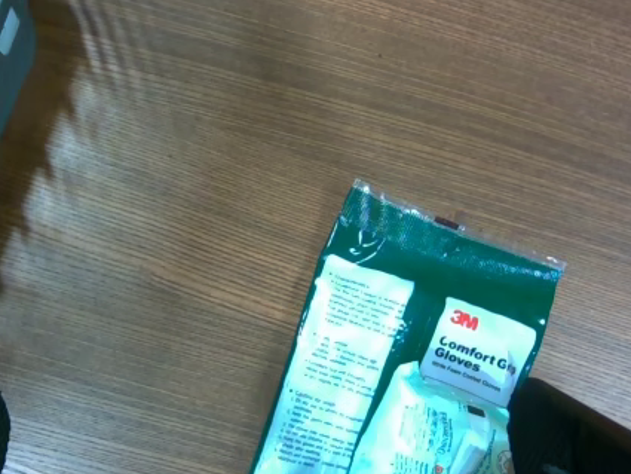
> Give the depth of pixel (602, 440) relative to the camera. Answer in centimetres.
Roughly 7.7 cm from the viewpoint.
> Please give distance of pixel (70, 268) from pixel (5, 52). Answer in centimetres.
Best guess: 11.9 cm.
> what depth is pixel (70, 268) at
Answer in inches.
It's 10.4 in away.
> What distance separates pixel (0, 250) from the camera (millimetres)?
259 mm.
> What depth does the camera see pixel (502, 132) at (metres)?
Looks like 0.310 m.
